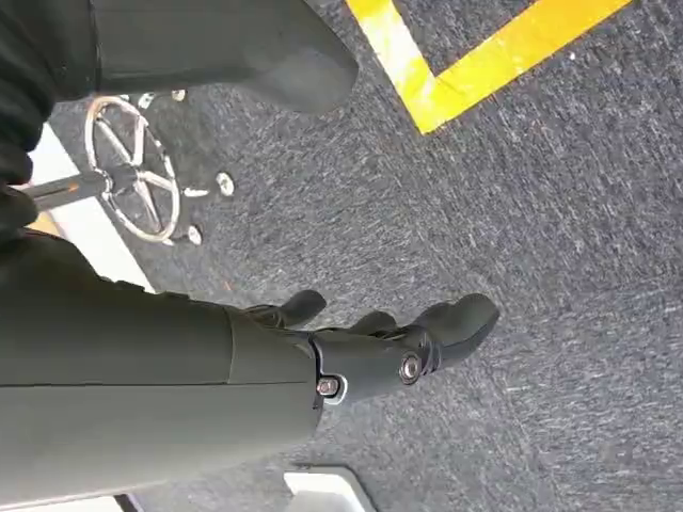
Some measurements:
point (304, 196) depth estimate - 84.5 cm.
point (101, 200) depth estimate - 124.4 cm.
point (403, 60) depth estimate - 63.7 cm.
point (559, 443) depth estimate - 72.1 cm.
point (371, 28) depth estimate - 64.8 cm.
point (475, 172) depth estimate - 63.7 cm.
